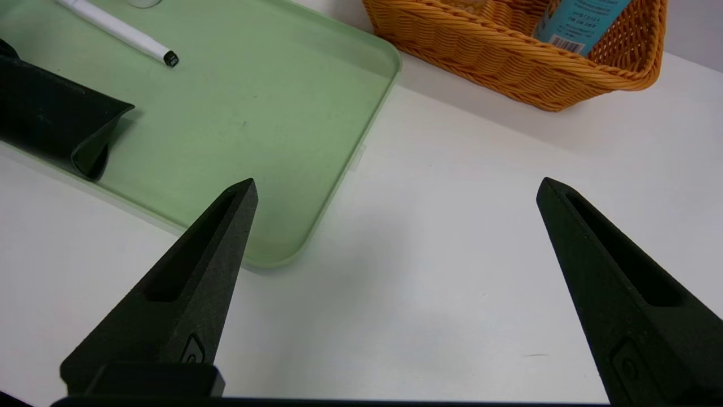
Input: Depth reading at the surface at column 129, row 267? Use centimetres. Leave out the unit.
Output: 28.0
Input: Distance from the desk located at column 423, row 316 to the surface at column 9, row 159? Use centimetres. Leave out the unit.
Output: 36.5
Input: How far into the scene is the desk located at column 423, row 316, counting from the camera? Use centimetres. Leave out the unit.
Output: 28.9
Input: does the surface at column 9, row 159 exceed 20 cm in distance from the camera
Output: yes
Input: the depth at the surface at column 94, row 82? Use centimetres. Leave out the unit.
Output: 33.9
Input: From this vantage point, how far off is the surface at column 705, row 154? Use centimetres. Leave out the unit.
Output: 38.9
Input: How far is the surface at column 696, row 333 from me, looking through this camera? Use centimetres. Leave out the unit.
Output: 6.4
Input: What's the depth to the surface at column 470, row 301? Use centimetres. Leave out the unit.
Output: 29.8
